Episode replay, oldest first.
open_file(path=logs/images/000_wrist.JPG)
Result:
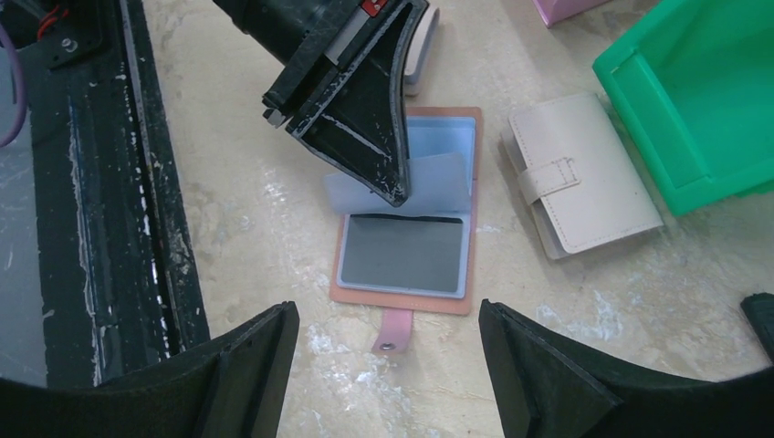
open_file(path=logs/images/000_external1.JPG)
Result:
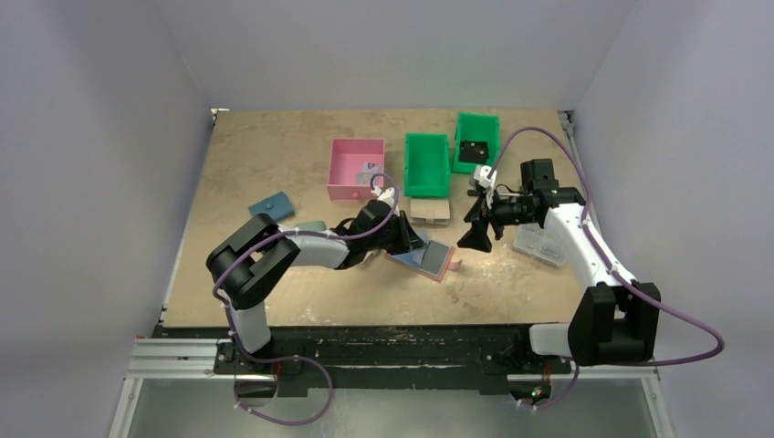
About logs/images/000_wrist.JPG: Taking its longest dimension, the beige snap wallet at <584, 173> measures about 10.3 cm.
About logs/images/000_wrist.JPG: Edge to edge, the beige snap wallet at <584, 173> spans 7.4 cm.
